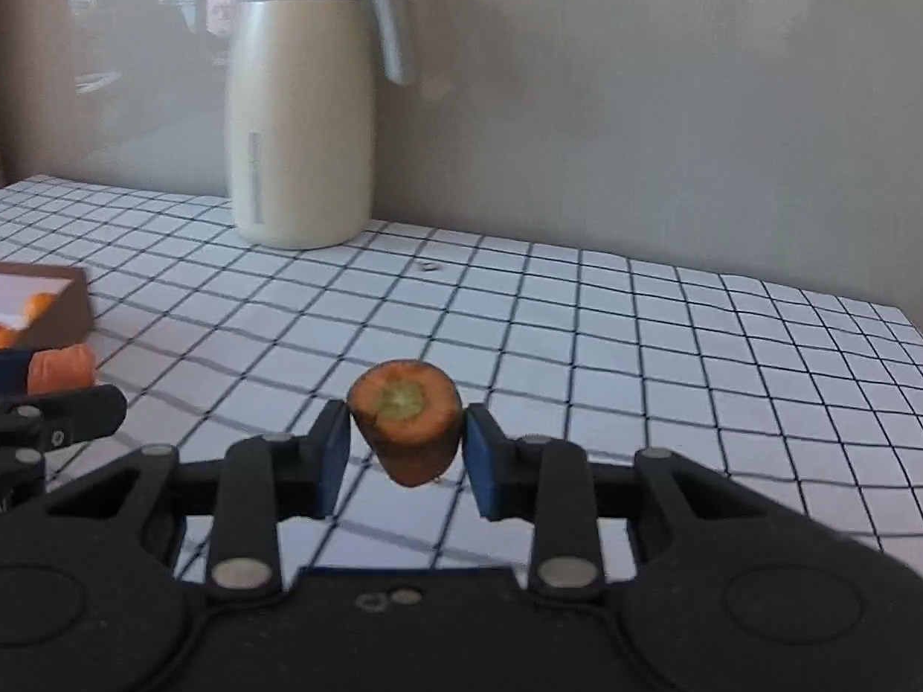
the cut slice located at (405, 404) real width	3 cm
